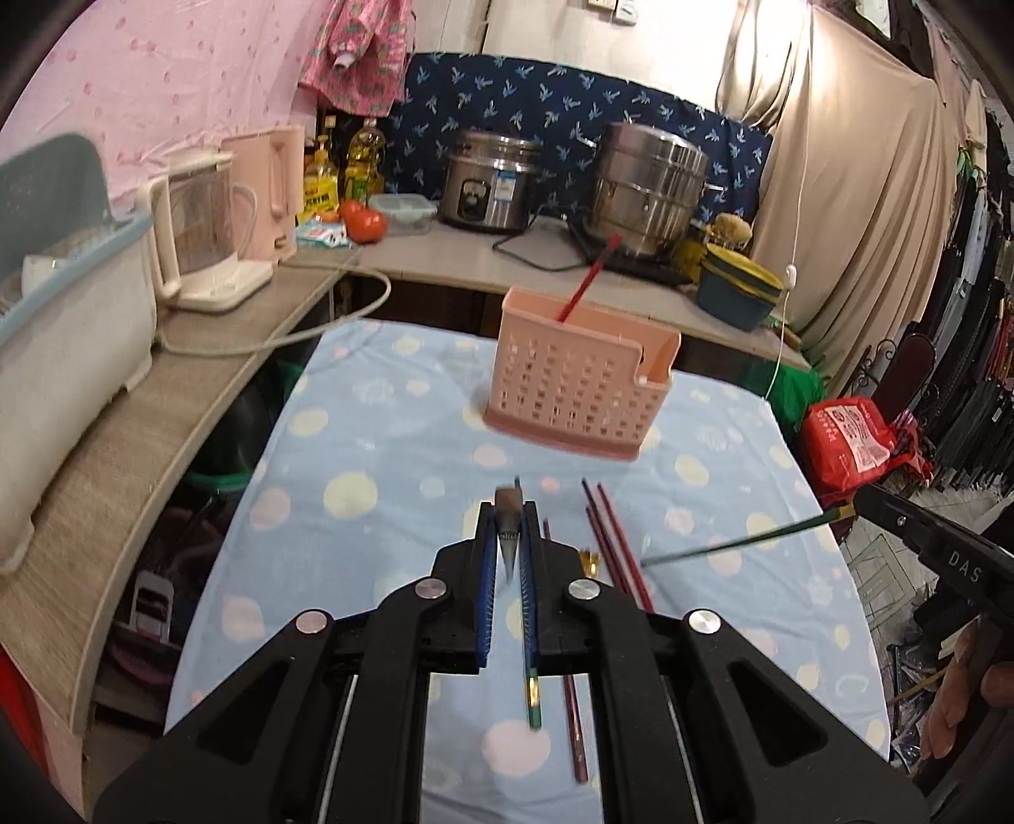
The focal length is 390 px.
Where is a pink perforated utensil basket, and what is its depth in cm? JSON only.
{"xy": [586, 385], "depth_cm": 38.6}
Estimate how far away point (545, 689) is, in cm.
23.6
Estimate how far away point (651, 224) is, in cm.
79.5
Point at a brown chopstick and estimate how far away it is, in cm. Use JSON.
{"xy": [575, 733], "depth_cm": 20.8}
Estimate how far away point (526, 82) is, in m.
0.84
